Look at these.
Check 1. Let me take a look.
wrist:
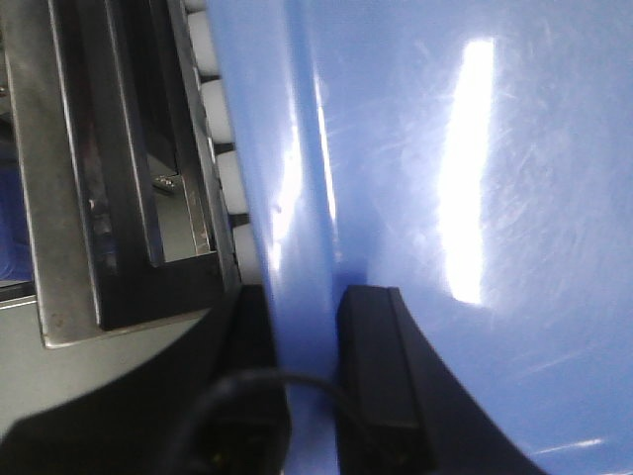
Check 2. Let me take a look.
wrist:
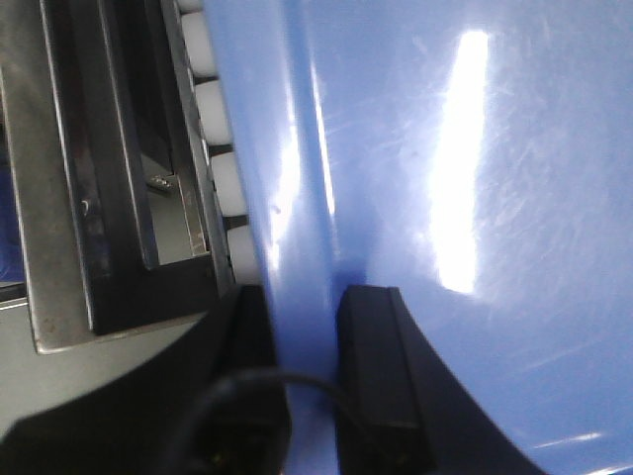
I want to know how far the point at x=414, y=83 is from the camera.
11.8 centimeters
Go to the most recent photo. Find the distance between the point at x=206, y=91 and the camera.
24.4 centimeters
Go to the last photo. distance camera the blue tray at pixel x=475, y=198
12.4 centimeters
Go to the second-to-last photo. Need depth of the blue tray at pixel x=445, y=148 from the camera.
12.9 centimeters
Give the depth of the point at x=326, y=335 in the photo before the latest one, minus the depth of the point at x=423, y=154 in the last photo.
-2.4 centimeters
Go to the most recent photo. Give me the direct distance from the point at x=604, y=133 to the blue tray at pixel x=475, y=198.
3.8 centimeters
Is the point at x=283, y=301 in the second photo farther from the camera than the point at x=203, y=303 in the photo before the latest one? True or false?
false
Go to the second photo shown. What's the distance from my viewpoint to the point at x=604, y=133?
12.7 centimeters
